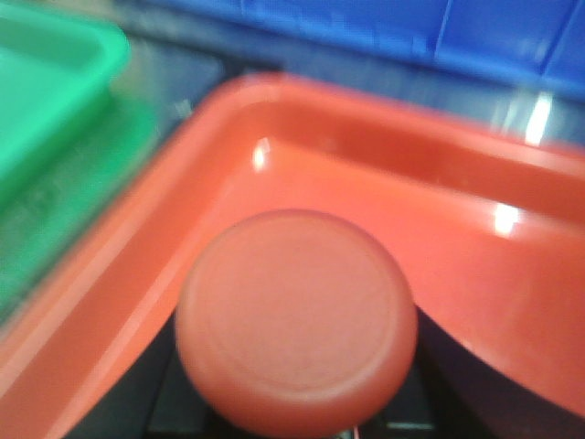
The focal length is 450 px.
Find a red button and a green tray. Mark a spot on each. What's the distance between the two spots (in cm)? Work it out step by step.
Red button: at (297, 315), depth ≈ 7.0 cm
Green tray: at (59, 58), depth ≈ 29.3 cm
Gap across the image ≈ 18.6 cm
Depth gap = 29.3 − 7.0 = 22.3 cm
Straight-line distance = √(gap across the image² + depth gap²) = √(18.6² + 22.3²) = 29.0 cm
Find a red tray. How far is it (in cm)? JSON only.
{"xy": [476, 210], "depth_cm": 22.0}
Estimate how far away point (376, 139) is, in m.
0.224
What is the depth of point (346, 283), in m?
0.074
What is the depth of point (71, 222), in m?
0.226
